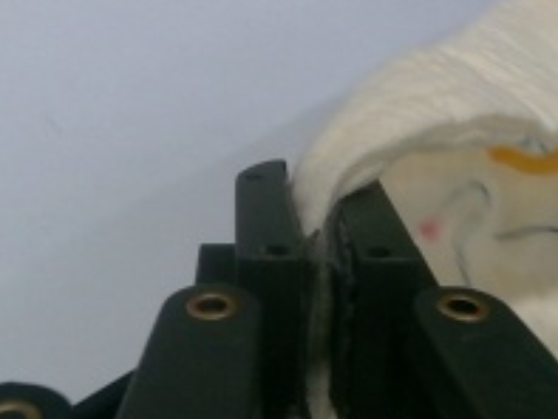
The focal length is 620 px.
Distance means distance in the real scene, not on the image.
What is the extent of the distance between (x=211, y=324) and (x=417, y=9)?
0.265m

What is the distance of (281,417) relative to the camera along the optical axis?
3.42 inches

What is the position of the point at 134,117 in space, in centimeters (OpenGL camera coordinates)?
(-5.9, 3.7, -24.8)

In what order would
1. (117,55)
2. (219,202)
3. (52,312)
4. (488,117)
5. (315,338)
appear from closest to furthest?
(315,338) → (488,117) → (52,312) → (219,202) → (117,55)

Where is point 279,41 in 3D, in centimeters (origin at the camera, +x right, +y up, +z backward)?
(0.0, 7.6, -28.1)

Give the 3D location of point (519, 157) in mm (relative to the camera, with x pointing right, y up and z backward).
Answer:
(66, 14, -171)

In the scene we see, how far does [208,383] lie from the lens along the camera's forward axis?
0.063m

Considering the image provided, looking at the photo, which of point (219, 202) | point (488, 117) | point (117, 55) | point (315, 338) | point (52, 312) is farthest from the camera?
point (117, 55)

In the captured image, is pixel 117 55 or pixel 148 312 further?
pixel 117 55

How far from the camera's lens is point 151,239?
0.704ft

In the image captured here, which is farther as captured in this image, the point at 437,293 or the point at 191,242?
the point at 191,242

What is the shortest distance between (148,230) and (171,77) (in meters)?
0.078

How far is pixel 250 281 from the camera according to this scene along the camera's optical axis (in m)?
0.085

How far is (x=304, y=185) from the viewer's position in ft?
0.365

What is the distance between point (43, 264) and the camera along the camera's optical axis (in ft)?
0.674

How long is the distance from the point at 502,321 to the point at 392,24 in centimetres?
24.4

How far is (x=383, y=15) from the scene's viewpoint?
11.71 inches

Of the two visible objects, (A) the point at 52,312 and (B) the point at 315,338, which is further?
(A) the point at 52,312

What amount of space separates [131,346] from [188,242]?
0.042 metres

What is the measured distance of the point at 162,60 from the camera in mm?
268

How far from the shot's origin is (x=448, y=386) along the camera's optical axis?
6.6 centimetres

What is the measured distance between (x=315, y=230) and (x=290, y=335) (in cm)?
2.1
